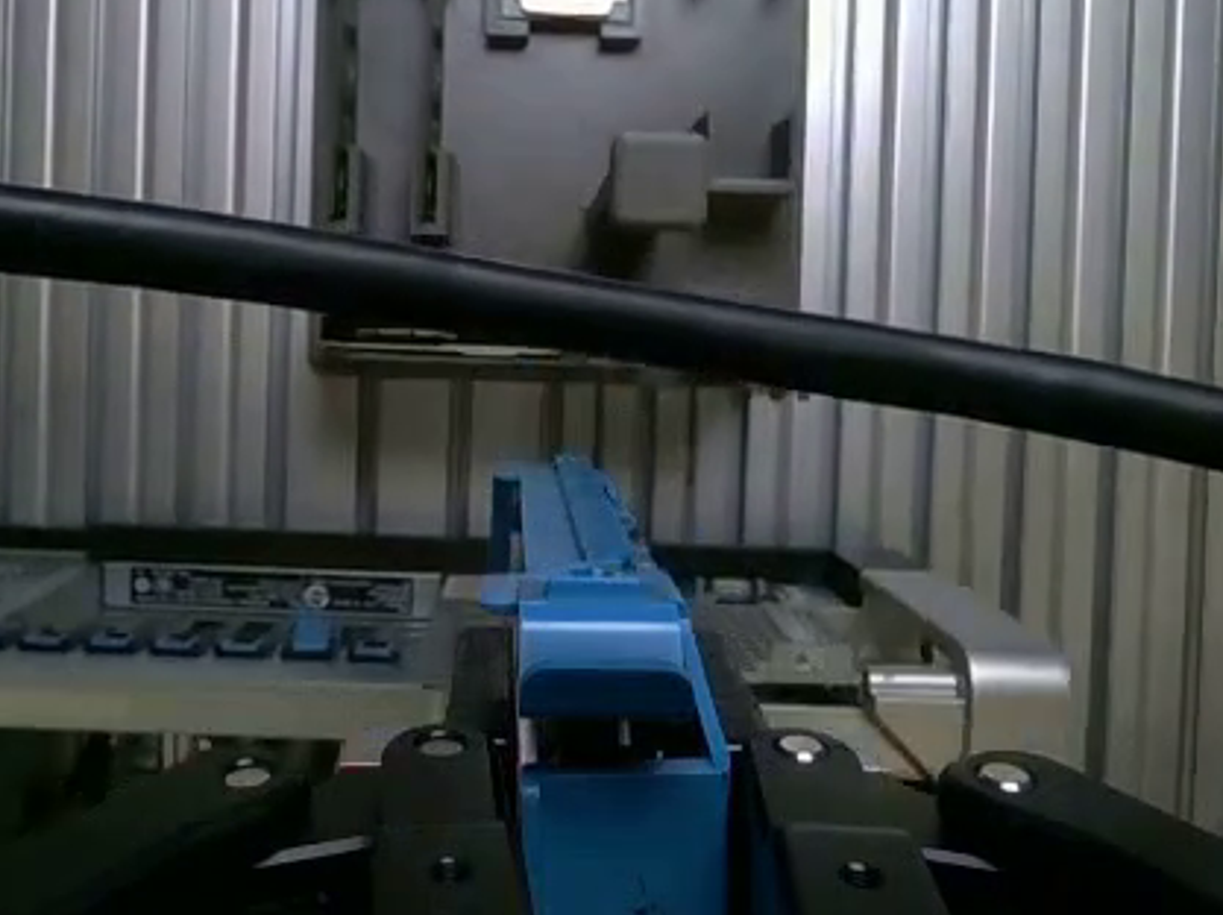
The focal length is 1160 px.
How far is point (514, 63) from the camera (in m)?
0.48
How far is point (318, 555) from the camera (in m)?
0.48
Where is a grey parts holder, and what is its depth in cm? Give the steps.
Position in the image: (558, 57)
Edge pixels: (319, 76), (802, 89)
Apparent size = √((802 − 319)² + (89 − 76)²) = 483 px
Physical size ≈ 20.2 cm
Depth = focal length × physical size ÷ apparent size = 1160 × 20.2 ÷ 483 = 48.5 cm
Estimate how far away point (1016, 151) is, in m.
0.49
